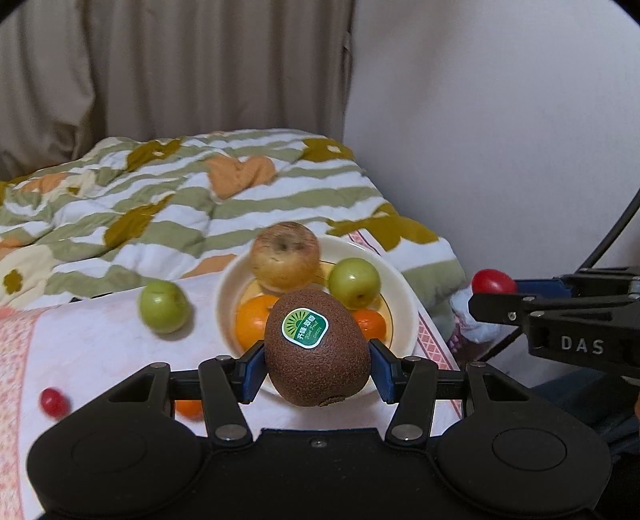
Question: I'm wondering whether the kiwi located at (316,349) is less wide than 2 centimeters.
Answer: No

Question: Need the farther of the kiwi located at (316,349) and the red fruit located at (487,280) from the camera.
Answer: The red fruit

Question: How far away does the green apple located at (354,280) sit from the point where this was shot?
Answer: 28.9 centimeters

